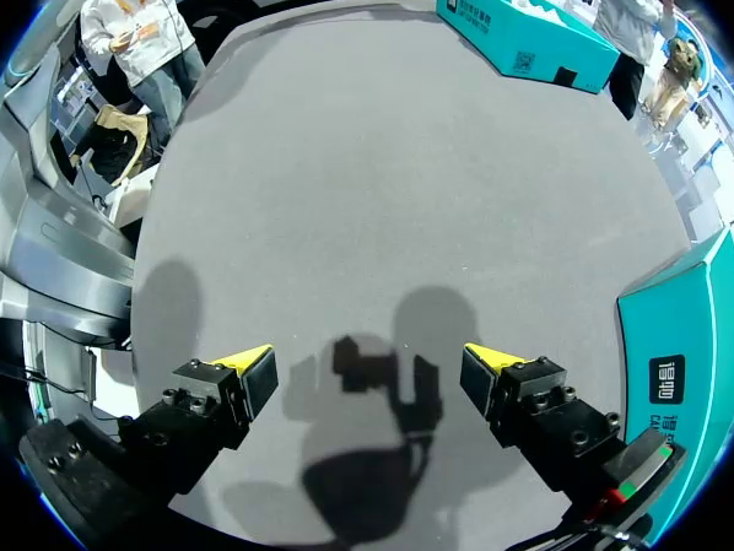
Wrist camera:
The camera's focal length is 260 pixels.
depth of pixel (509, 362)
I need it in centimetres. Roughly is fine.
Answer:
8 cm
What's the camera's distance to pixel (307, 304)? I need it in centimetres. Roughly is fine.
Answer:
23 cm
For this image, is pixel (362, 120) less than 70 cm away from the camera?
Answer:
yep
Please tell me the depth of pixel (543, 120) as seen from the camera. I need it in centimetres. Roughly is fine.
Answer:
27 cm
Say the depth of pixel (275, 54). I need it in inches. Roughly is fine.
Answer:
15 in
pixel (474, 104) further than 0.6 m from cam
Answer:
nope
